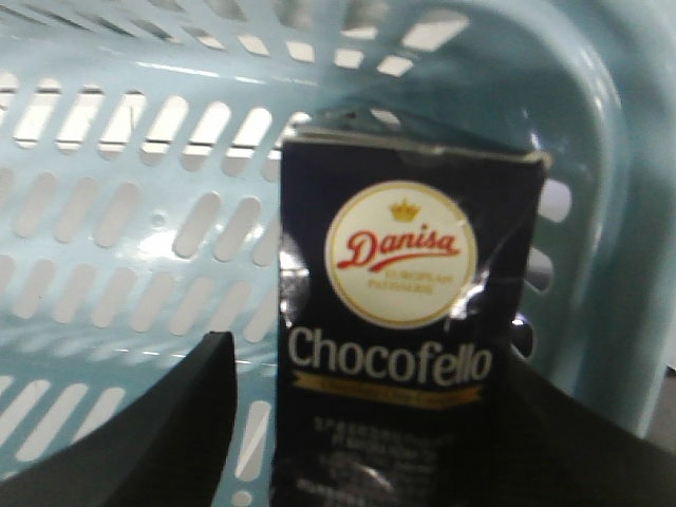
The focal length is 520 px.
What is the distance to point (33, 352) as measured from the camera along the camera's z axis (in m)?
0.24

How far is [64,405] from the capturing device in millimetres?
220

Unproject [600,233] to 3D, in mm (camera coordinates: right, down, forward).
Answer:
(55, -1, 111)

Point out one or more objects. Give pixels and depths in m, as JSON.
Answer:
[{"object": "basket wall", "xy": [128, 190], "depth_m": 0.228}, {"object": "cookies", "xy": [396, 318], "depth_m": 0.087}]

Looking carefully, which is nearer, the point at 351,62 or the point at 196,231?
the point at 351,62

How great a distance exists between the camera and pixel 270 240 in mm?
231

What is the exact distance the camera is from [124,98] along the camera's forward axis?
0.709ft

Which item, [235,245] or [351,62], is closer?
[351,62]

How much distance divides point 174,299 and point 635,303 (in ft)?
0.64

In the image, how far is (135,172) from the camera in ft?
0.74

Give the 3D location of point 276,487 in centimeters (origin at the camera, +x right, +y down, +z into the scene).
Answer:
(-1.2, 4.7, 9.9)

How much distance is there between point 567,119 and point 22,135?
216 millimetres

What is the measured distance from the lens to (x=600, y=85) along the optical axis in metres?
0.10

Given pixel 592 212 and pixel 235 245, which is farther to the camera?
pixel 235 245

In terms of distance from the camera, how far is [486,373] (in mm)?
87

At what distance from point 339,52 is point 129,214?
121 millimetres

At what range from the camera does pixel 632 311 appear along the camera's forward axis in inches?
4.08

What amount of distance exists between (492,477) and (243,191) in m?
0.16
